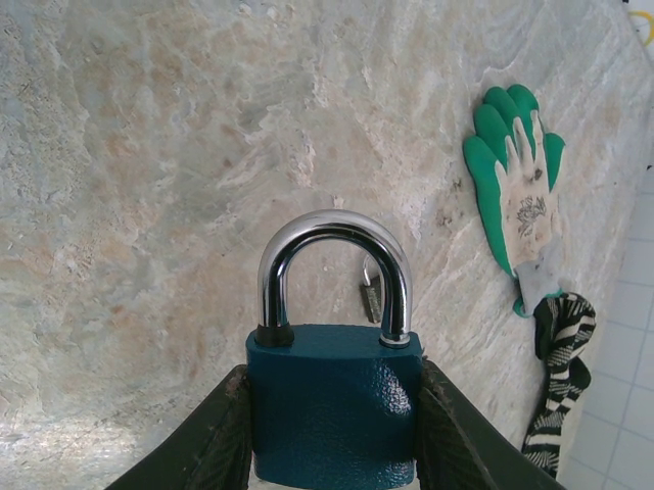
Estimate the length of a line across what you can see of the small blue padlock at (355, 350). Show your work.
Physical size: about 3.7 cm
Endpoints: (247, 350), (421, 350)
Apparent size = 421 - 247 = 174 px
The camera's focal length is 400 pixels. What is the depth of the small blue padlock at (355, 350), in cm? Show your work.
Depth = focal length * physical size / apparent size = 400 * 3.7 / 174 = 8.5 cm
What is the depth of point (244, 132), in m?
0.223
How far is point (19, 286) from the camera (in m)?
0.172
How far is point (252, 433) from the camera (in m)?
0.071
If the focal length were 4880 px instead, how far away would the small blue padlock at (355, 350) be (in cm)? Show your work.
Depth = focal length * physical size / apparent size = 4880 * 3.7 / 174 = 103.8 cm
